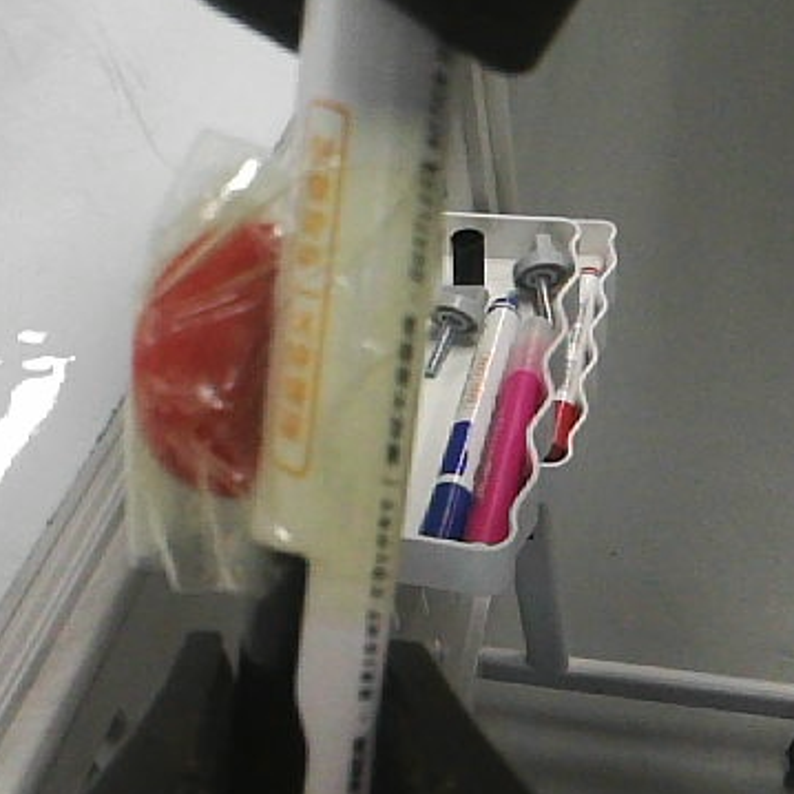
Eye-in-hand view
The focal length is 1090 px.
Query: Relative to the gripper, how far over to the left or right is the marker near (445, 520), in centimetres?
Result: Probably 5.5 centimetres right.
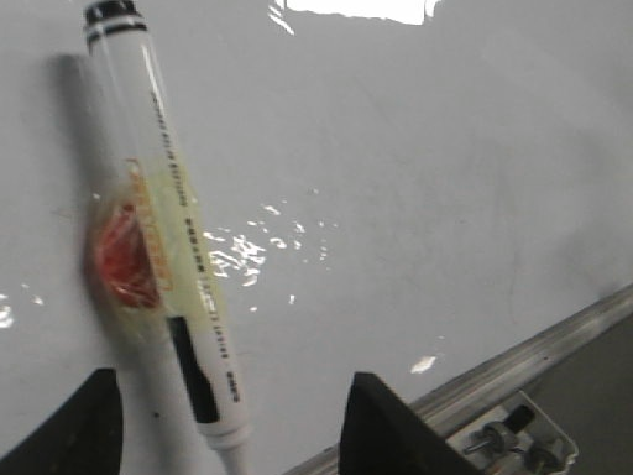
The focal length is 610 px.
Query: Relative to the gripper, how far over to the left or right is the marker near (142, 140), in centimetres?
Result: Probably 2.2 centimetres left.
